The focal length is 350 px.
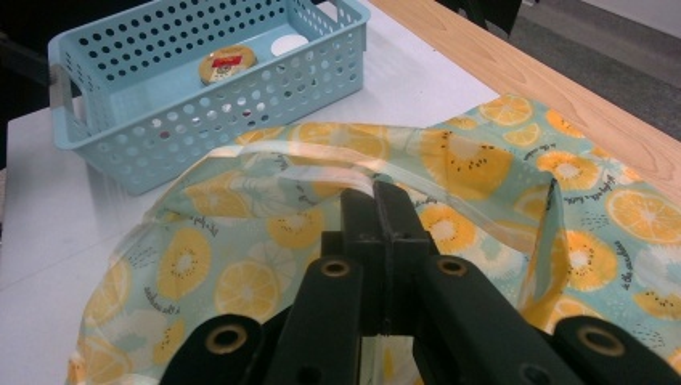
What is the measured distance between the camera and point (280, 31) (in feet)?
1.600

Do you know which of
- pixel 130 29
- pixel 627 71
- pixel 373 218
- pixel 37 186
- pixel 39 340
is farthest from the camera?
pixel 627 71

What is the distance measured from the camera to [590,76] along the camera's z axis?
1265mm

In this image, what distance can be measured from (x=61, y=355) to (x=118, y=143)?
0.548ft

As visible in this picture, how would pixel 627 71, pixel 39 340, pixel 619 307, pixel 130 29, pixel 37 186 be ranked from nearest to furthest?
pixel 619 307 → pixel 39 340 → pixel 37 186 → pixel 130 29 → pixel 627 71

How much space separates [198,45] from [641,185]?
0.496m

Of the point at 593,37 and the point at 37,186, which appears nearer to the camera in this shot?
the point at 37,186

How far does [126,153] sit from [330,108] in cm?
20.0

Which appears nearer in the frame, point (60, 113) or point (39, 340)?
point (39, 340)

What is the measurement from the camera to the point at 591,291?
237mm

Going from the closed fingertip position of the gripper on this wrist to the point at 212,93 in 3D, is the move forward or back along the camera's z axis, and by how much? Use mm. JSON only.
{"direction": "forward", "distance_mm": 185}

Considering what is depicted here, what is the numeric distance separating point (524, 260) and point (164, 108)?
1.001ft

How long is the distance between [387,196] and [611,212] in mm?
244

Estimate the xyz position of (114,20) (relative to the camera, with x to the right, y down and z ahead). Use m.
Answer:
(-0.259, -0.198, 0.399)

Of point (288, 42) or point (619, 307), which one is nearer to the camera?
point (619, 307)

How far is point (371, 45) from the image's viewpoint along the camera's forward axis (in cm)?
43.7

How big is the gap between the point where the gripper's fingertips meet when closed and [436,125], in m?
0.254

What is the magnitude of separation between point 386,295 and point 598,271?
23.6cm

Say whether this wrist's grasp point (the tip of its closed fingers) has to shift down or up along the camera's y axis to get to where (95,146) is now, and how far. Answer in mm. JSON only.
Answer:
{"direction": "up", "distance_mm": 43}

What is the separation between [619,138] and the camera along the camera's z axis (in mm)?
335

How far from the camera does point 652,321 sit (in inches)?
8.74

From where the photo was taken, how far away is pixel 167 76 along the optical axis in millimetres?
451

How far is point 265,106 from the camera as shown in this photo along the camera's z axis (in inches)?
13.34

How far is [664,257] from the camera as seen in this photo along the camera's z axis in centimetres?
23.8

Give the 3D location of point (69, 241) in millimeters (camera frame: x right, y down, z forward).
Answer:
(-250, 46, 320)

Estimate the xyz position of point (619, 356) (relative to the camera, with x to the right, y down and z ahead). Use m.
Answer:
(0.043, 0.025, 0.053)

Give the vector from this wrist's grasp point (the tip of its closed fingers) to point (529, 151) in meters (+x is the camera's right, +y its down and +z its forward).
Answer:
(0.160, -0.043, 0.197)
